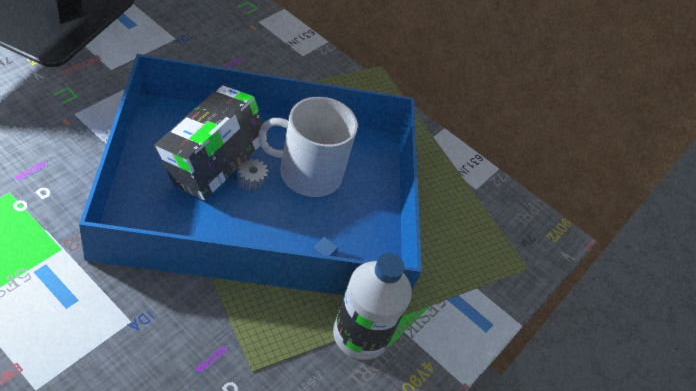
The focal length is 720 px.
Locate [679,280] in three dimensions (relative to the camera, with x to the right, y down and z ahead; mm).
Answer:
(921, 236, 2055)

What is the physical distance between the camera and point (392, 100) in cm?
105.1

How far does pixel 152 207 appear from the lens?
0.932 m

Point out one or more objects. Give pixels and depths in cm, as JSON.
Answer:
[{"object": "mug", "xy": [307, 157], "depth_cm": 93.1}, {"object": "gear", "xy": [252, 175], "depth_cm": 96.8}, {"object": "box", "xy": [211, 141], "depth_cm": 90.3}]

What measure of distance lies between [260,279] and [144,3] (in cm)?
57.0

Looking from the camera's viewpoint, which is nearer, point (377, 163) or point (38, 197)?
point (38, 197)

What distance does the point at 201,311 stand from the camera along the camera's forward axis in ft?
2.820

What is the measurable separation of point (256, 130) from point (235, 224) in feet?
0.428

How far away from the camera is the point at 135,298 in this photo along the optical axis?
0.853 metres

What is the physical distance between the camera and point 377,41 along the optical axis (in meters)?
1.463

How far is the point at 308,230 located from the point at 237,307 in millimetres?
149

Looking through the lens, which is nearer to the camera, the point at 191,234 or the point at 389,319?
the point at 389,319

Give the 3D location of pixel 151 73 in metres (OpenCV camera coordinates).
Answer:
(-0.282, -0.175, 1.023)

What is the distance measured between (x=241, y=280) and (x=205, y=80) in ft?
1.027

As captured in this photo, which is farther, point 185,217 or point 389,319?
point 185,217

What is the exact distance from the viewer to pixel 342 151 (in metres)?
0.933

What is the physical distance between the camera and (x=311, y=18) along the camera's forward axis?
1.562m

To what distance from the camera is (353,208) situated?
39.20 inches
